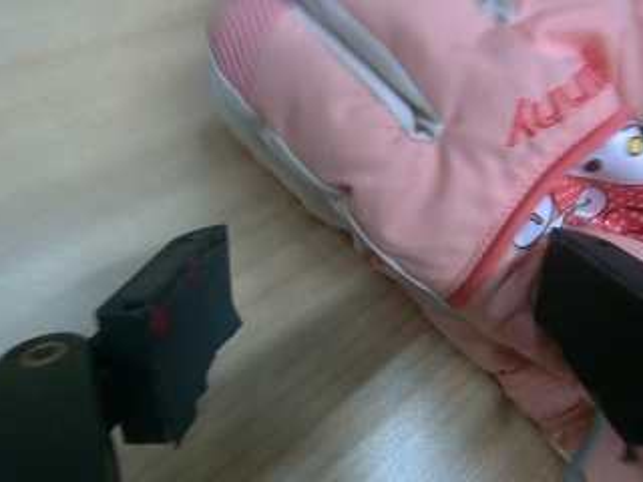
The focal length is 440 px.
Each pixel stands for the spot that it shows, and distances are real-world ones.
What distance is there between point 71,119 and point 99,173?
0.060 feet

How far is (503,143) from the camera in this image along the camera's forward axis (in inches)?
3.65

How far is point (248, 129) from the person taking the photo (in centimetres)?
11.5

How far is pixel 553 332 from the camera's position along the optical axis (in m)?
0.08

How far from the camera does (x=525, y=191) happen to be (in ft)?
0.30

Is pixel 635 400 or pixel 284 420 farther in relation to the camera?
pixel 284 420

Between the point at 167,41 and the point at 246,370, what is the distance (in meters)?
0.10

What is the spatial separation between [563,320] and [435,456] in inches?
2.36

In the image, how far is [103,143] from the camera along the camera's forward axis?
124 millimetres

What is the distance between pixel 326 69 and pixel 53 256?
0.08m

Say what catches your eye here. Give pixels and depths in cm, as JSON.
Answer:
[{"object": "glove", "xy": [441, 89], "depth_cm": 9.4}]

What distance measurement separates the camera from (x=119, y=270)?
0.377 feet

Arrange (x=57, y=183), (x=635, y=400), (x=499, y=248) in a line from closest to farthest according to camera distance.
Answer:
(x=635, y=400), (x=499, y=248), (x=57, y=183)

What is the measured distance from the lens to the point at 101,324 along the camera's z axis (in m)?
0.07

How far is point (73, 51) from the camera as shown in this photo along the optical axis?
0.430ft

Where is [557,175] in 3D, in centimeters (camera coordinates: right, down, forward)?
(5.2, -1.4, 9.2)

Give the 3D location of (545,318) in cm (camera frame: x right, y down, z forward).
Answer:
(4.6, 1.6, 8.7)

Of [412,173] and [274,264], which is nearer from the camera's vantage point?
[412,173]
